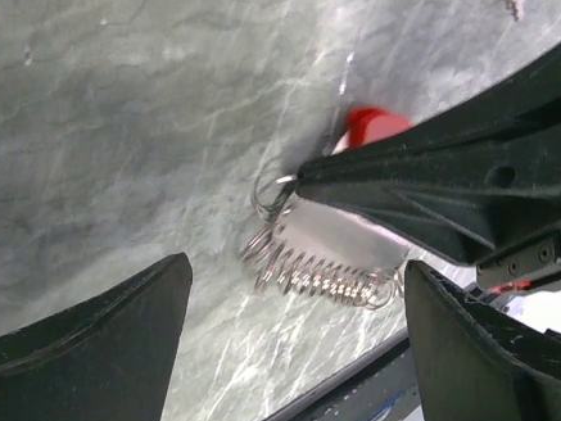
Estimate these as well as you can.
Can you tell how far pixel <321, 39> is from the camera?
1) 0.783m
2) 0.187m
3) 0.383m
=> 2
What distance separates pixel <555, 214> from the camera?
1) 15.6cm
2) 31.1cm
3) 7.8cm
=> 1
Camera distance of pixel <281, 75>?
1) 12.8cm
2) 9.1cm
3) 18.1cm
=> 3
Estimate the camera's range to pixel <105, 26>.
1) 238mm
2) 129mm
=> 2
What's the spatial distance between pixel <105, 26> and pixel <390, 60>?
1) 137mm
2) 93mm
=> 1
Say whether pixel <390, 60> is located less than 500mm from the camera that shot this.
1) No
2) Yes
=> 2
